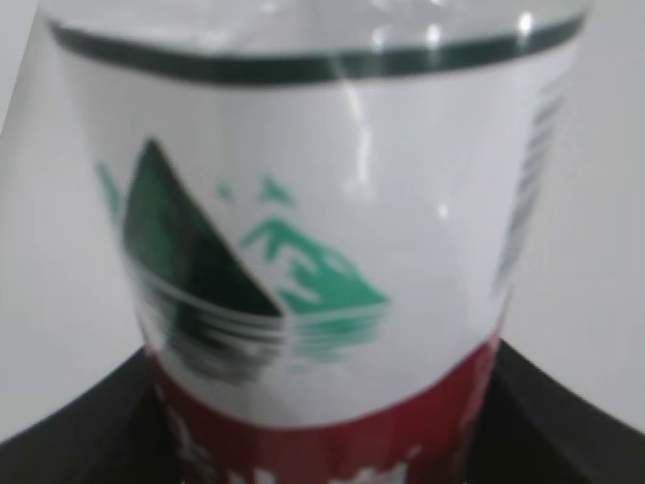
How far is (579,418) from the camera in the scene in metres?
0.078

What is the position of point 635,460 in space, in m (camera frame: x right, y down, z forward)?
(0.039, 0.028, 0.065)

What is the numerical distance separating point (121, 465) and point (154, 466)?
0.055ft

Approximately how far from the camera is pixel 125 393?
0.082 meters

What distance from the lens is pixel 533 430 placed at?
7.6 cm

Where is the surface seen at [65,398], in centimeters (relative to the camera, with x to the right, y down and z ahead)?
(-16.6, 10.1, 33.5)

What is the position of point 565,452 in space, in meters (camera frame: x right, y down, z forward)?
(0.032, 0.028, 0.068)

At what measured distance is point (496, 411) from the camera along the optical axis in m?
0.091

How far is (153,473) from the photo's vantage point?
0.285ft

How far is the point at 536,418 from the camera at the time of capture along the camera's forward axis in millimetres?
77

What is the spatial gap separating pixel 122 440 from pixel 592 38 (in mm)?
296

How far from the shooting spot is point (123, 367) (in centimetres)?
9.0

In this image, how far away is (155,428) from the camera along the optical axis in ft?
0.285

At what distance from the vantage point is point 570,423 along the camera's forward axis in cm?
7.5
